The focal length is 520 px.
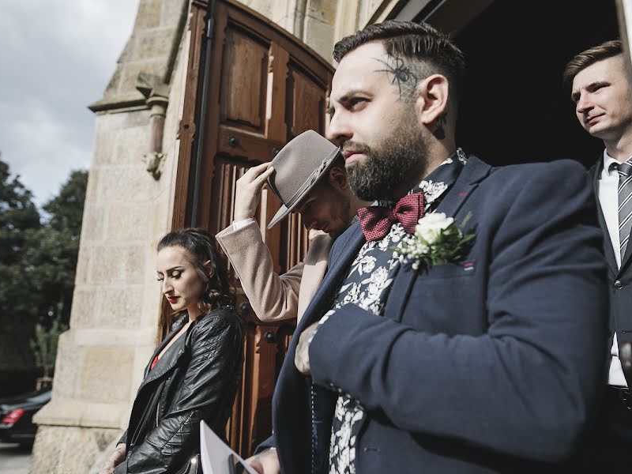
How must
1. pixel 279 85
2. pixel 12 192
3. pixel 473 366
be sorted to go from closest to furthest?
pixel 473 366, pixel 279 85, pixel 12 192

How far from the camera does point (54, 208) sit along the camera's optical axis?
34.8 meters

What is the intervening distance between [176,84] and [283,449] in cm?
457

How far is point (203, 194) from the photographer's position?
3180mm

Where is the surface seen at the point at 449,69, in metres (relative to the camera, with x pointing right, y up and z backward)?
(0.34, 0.43, -1.32)

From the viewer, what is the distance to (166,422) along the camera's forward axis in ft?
6.80

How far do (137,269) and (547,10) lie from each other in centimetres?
425

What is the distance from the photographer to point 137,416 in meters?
2.20

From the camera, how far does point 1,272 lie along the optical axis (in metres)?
29.6

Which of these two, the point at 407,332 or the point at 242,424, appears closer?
the point at 407,332

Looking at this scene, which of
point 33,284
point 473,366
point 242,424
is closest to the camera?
point 473,366

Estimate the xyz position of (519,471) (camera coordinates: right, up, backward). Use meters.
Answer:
(0.33, -0.38, -0.83)

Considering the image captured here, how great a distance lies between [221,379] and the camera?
219 cm

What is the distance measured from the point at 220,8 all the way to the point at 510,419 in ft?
11.3

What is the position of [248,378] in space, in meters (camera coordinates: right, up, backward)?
(-0.42, -0.87, -3.19)

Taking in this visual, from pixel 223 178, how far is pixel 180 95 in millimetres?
600

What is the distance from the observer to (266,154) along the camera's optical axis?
3.56 m

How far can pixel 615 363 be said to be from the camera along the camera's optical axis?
160 centimetres

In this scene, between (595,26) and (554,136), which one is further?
(554,136)

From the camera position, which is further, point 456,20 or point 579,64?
point 456,20

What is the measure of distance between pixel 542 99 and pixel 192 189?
3.82m

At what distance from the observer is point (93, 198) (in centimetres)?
527

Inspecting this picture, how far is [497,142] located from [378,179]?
4.59 metres
